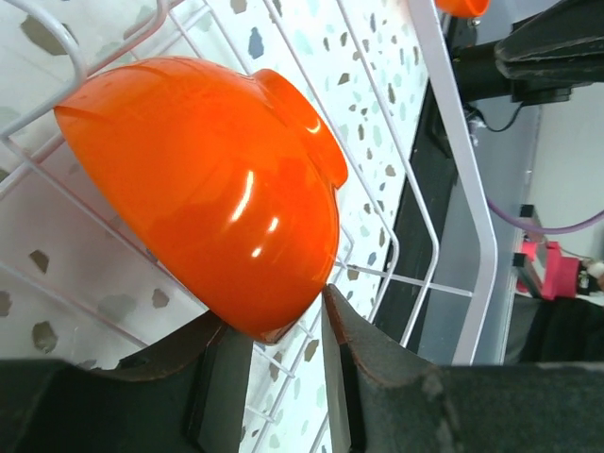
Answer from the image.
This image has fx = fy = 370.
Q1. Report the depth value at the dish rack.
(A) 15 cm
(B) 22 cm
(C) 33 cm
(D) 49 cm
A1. (A)

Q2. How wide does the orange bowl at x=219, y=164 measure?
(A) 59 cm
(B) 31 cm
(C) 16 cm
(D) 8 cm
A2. (D)

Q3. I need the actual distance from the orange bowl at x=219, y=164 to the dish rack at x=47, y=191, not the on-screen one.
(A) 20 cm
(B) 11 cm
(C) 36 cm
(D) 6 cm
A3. (B)

